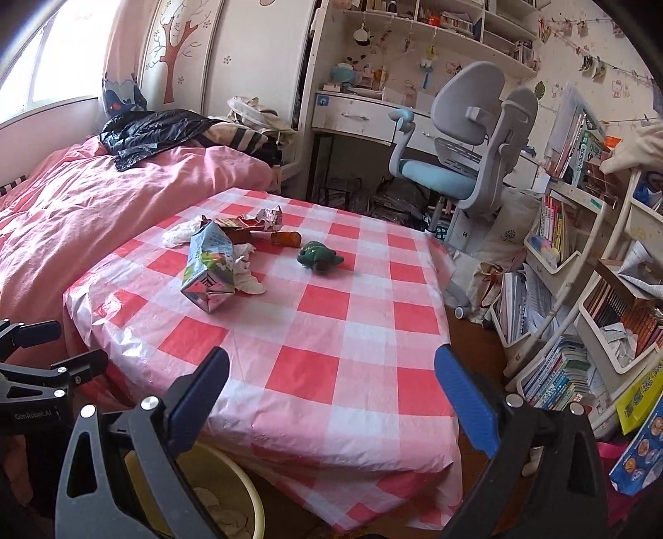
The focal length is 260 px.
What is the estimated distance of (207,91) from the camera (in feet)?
3.34

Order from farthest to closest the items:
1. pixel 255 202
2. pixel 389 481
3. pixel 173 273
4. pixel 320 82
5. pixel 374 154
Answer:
pixel 374 154
pixel 320 82
pixel 255 202
pixel 173 273
pixel 389 481

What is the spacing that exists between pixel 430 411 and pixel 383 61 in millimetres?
1836

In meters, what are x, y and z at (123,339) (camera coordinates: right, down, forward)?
(-0.207, 0.060, 0.185)

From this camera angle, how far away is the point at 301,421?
170 mm

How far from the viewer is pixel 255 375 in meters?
0.20

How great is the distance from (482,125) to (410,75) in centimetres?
110.5

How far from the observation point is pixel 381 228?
0.52 metres

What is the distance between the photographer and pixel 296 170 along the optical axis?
44.26 inches

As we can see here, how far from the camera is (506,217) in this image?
76.1 centimetres

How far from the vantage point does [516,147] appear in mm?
536

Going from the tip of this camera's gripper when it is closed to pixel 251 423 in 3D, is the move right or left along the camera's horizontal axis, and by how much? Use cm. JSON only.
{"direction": "left", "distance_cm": 6.1}

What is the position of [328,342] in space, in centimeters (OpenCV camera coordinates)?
(-0.3, 6.2, 24.6)

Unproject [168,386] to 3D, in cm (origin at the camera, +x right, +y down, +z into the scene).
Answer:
(-13.7, 9.0, 16.9)

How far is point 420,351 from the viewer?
0.815 ft

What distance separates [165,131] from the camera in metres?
0.65

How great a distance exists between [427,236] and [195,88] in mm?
1465

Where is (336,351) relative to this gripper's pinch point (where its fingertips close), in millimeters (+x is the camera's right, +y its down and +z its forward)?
(4, 33, 107)

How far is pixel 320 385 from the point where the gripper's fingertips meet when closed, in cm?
9.0

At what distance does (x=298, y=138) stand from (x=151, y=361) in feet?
3.79

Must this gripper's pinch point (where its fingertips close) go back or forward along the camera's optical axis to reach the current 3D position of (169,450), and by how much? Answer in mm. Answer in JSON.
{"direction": "back", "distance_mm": 82}

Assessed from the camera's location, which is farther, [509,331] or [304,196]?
[304,196]

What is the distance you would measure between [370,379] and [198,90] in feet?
5.23

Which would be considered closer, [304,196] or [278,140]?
[278,140]

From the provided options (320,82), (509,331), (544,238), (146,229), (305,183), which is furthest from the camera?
(305,183)

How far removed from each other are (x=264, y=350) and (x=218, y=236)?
0.16 metres

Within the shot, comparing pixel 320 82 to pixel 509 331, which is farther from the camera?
pixel 320 82
